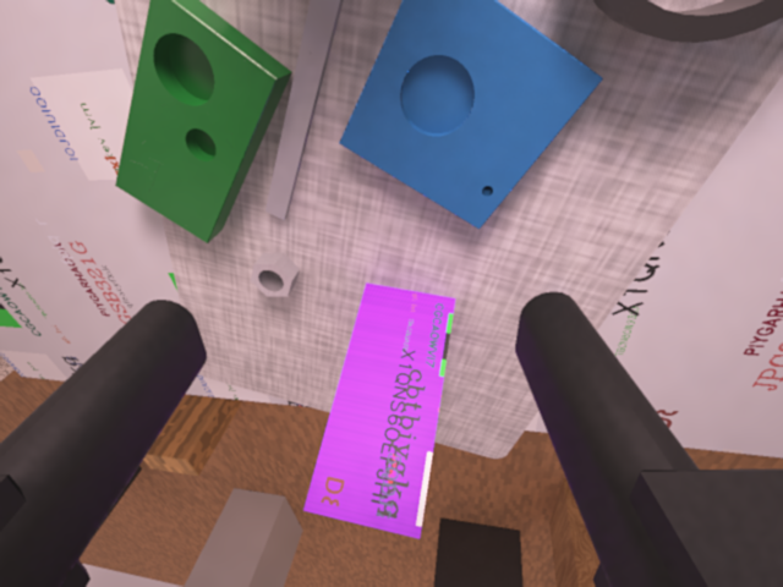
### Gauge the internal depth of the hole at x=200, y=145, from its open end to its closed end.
0.8 cm.

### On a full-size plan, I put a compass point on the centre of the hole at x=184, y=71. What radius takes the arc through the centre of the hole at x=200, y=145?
3.3 cm.

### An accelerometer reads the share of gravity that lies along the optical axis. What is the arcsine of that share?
51 degrees.

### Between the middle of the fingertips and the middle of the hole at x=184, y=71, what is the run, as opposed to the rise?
11.6 cm.

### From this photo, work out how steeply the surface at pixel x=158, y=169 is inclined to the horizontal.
0 degrees.

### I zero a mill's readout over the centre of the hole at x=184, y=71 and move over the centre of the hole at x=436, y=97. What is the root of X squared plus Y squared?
11.5 cm.

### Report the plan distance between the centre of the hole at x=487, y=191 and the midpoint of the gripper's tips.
3.4 cm.

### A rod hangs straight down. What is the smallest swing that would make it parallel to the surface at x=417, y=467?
23 degrees.

